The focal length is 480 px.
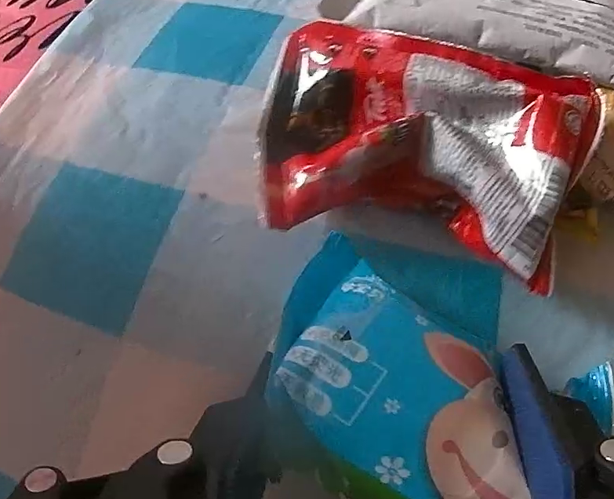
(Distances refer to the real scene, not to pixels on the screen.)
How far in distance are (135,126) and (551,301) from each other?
169mm

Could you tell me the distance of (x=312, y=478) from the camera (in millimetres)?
121

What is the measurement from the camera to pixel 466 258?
155 millimetres

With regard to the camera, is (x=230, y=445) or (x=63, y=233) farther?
(x=63, y=233)

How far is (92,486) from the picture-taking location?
7.8 cm

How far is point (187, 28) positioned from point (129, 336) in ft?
0.494

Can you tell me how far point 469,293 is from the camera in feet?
0.488

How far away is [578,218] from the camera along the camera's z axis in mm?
149

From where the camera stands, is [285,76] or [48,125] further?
[48,125]

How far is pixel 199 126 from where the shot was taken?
0.594 feet

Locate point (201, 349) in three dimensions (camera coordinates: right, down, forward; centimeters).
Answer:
(-3.2, 2.9, 13.9)

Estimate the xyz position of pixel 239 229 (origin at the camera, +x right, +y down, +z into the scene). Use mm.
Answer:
(-22, -7, 159)

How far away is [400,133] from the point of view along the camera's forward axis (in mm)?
139

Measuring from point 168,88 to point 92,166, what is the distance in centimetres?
4.7

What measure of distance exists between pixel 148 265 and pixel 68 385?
4.7cm

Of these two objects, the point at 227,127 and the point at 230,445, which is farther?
the point at 227,127

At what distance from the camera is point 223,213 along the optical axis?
16.2 cm

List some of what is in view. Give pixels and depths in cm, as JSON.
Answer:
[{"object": "cartoon pig", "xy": [405, 416], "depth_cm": 9.8}, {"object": "checked tablecloth", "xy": [107, 235], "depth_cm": 15.7}, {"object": "grey foil bag", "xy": [522, 0], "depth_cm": 15.2}, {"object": "red wrapper", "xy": [428, 133], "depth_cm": 13.9}]
